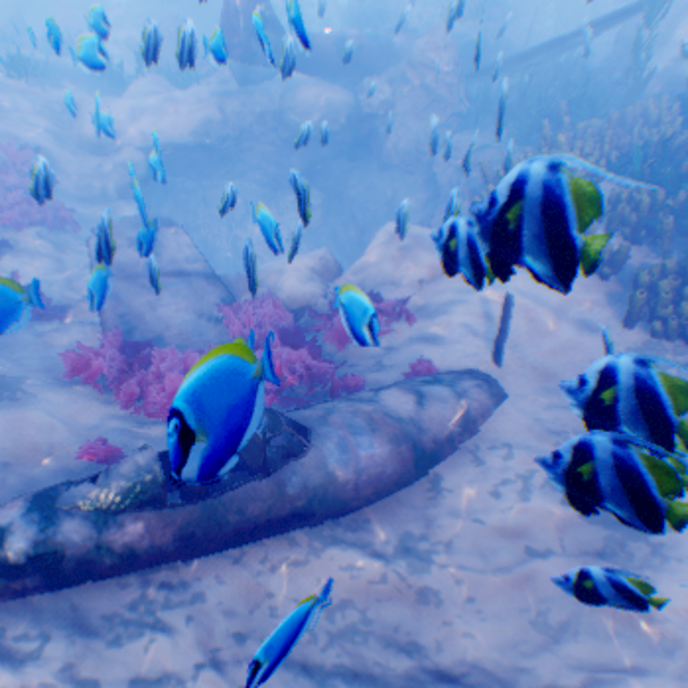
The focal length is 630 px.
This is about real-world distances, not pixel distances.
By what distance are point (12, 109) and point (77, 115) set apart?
1.96 meters

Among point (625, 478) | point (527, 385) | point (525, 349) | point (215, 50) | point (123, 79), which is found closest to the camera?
point (625, 478)

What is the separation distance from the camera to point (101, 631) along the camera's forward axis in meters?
4.80

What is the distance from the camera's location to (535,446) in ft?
25.1

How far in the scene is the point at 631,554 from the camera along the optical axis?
642 cm

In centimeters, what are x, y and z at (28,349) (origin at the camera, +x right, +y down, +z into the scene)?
(-507, 9, 946)

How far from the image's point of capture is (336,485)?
6.57 metres

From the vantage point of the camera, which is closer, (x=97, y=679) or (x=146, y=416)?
(x=97, y=679)

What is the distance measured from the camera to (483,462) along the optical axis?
7.41 metres

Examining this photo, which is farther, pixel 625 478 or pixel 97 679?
pixel 97 679

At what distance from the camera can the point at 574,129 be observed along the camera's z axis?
47.4ft

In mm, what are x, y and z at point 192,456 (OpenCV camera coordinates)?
(-528, 392, 2093)

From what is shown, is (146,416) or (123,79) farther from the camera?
(123,79)

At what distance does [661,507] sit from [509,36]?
79.7ft

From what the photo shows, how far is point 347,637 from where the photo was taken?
5392 mm

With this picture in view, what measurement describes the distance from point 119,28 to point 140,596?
1197 inches

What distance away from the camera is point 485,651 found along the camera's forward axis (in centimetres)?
550

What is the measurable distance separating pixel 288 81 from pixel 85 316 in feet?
42.8

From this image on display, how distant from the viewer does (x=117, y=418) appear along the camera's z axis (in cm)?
749

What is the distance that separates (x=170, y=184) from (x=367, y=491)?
52.3 ft

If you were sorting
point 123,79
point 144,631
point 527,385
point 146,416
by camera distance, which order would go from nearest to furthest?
point 144,631, point 146,416, point 527,385, point 123,79

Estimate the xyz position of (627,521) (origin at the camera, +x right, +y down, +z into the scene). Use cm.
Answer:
(132, 87, 321)

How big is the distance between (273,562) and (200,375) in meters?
4.30
